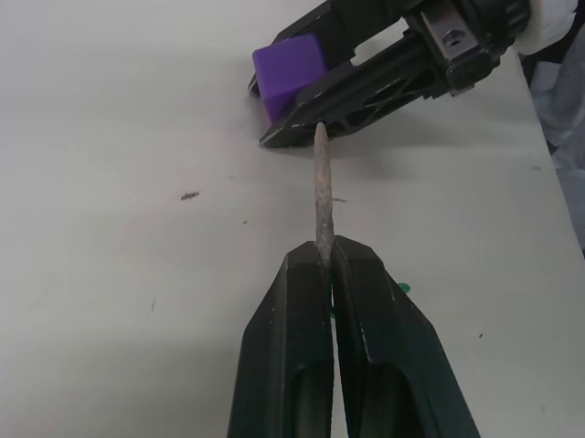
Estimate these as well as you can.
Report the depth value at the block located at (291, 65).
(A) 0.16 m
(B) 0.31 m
A

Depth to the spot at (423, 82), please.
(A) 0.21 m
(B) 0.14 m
B

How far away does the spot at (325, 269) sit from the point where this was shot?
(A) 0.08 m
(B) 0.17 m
A

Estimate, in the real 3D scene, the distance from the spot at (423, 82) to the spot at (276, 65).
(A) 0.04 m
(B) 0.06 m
B

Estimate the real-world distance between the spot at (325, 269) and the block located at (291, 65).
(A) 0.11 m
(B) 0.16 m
A

